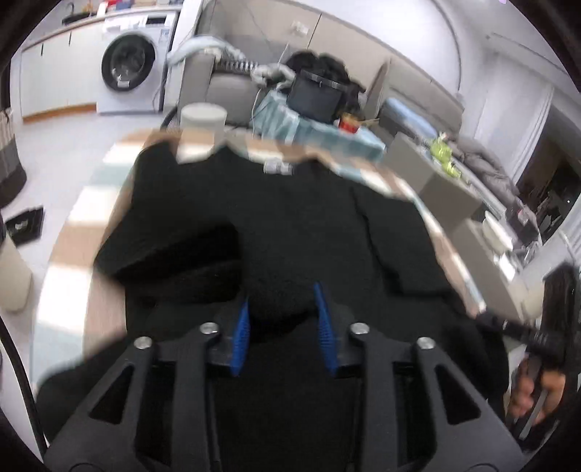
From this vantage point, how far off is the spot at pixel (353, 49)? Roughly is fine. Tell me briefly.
In camera coordinates, the spot at pixel (353, 49) has a depth of 216 centimetres.
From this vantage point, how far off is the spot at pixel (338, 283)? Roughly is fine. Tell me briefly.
In camera coordinates, the spot at pixel (338, 283) has a depth of 28 centimetres.
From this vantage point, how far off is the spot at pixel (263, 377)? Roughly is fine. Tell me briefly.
In camera coordinates, the spot at pixel (263, 377) has a depth of 18 centimetres.
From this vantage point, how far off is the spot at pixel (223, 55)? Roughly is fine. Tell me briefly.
In camera coordinates, the spot at pixel (223, 55) has a depth of 131 centimetres.
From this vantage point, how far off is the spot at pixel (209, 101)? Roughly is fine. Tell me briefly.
In camera coordinates, the spot at pixel (209, 101) has a depth of 142 centimetres.
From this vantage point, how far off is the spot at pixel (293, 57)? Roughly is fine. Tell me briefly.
In camera coordinates, the spot at pixel (293, 57) has a depth of 196 centimetres.
